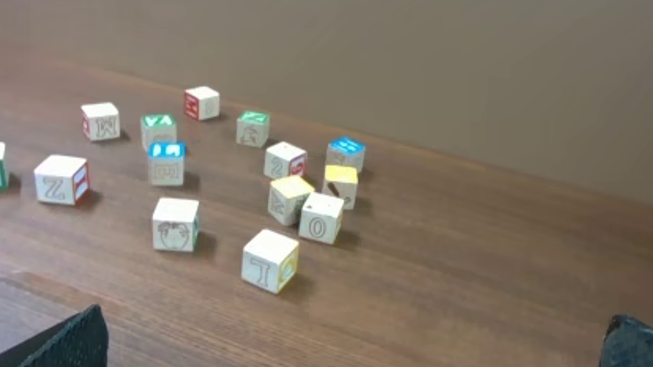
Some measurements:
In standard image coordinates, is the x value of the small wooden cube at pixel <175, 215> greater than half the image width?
no

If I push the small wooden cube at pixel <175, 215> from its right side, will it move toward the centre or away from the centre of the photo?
away from the centre

